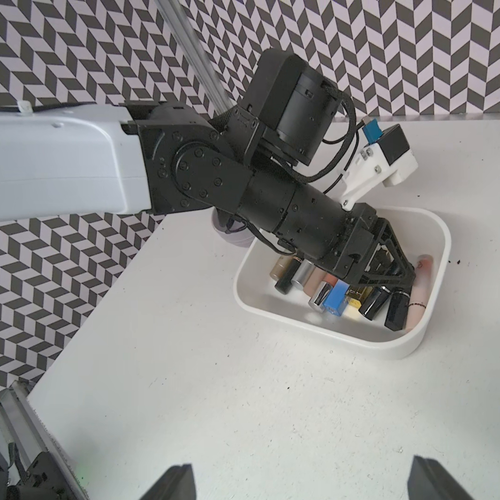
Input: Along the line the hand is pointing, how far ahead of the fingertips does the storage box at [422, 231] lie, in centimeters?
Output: 28.0
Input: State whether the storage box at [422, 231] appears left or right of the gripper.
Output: right
